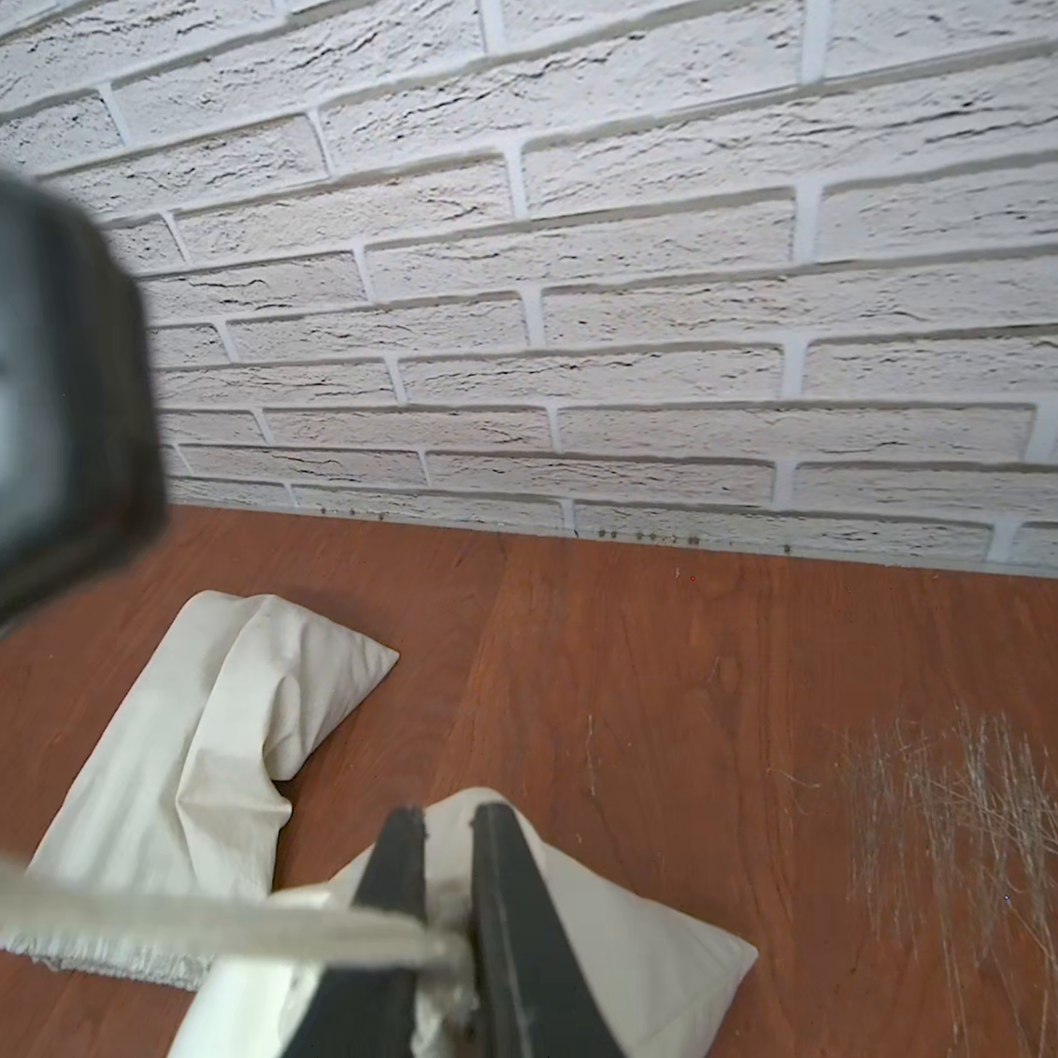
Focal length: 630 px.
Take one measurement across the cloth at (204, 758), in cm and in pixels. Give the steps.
True span ≈ 13.6 cm
Endpoints: (118, 711), (290, 805)
Span in pixels = √((290 − 118)² + (805 − 711)²) = 196 px
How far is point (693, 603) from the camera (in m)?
0.483
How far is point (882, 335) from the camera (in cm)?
40.6
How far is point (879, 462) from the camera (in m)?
0.455
